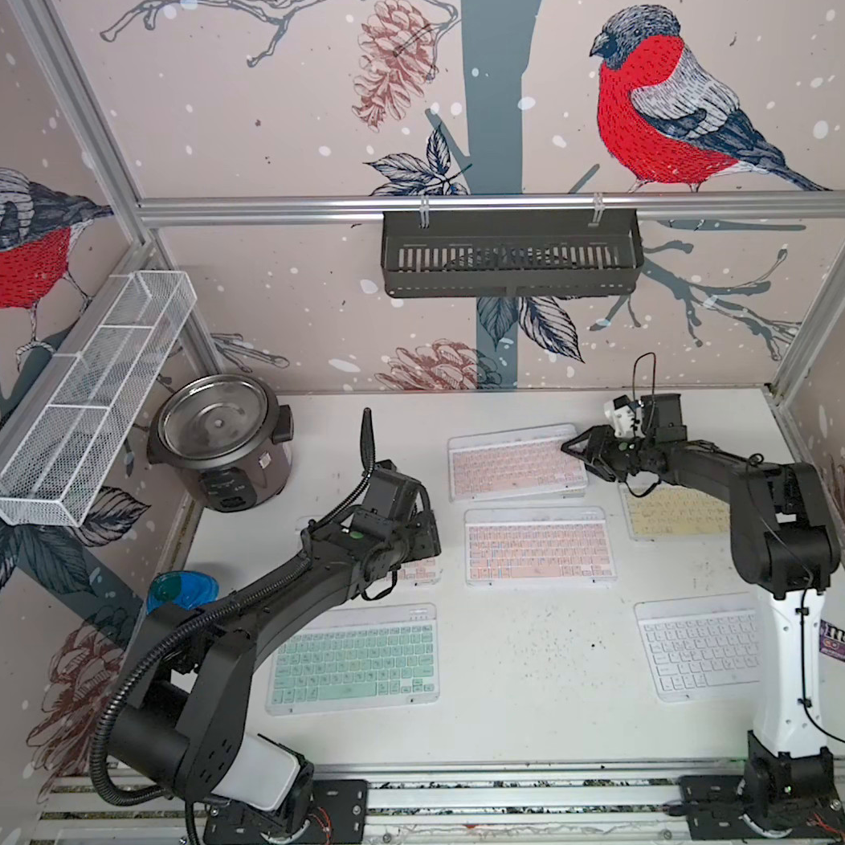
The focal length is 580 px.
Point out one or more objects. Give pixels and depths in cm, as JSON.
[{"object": "white keyboard", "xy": [696, 646], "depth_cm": 88.3}, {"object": "aluminium rail track", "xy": [404, 811], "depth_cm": 76.1}, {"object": "steel rice cooker pot", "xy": [231, 448], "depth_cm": 91.7}, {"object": "white wire mesh shelf", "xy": [50, 477], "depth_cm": 70.9}, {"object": "green keyboard", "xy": [361, 656], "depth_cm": 87.9}, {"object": "blue lidded container", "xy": [188, 588], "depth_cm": 84.8}]
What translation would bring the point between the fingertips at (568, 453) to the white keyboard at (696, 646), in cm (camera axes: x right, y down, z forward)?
16.3, 28.8, -19.4
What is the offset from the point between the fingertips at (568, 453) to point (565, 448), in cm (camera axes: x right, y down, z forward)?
-1.0, -0.9, -2.8
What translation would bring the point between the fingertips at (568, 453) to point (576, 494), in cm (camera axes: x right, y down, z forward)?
1.2, 7.4, -1.4
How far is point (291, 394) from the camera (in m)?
1.242
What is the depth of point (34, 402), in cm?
72.5
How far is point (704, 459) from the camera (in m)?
0.774
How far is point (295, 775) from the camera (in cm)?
64.5
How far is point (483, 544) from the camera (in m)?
0.998
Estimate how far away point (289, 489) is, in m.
1.084
